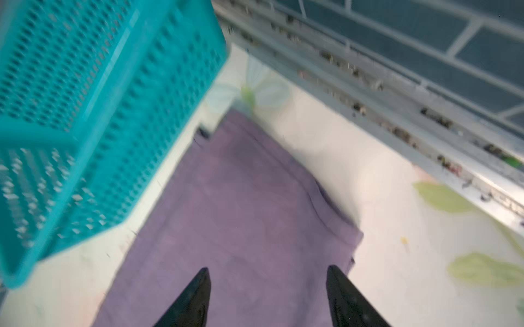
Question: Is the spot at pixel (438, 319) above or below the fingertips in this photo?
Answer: below

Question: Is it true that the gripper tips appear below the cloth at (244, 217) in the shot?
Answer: yep

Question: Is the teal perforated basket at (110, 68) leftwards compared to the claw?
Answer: yep

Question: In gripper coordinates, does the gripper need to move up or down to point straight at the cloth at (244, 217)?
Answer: down

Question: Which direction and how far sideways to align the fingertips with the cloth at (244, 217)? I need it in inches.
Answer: left 0.9 inches

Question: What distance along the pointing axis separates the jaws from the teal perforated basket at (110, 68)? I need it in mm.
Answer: 274 millimeters

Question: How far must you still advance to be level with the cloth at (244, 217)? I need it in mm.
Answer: 100 millimeters

